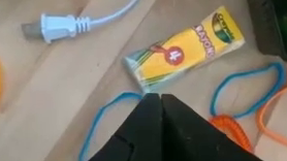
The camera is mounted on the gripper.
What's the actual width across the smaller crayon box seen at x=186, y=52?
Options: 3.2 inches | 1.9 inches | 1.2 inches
1.2 inches
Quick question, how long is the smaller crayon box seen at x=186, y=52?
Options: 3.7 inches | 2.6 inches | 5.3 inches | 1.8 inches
3.7 inches
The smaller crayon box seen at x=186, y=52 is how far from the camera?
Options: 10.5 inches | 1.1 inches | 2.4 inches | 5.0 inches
10.5 inches
